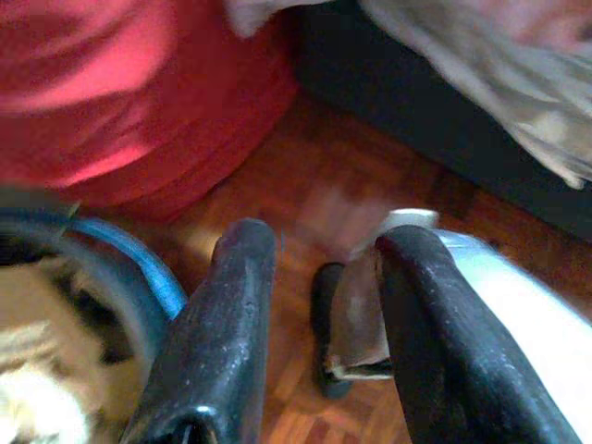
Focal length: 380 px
- foreground pick, pixel 42,177 vs pixel 548,149: pixel 42,177
- pixel 196,298 z-depth (millimetres): 66
- depth of pixel 25,351 (millimetres): 428
- sensor-to-pixel 317,403 distance (millimetres): 582
- farther target (pixel 168,207, pixel 39,47): pixel 168,207
- pixel 196,298 ↔ pixel 42,177 distance (millimetres): 307
- pixel 548,149 ↔ pixel 168,207 distance (millimetres): 462
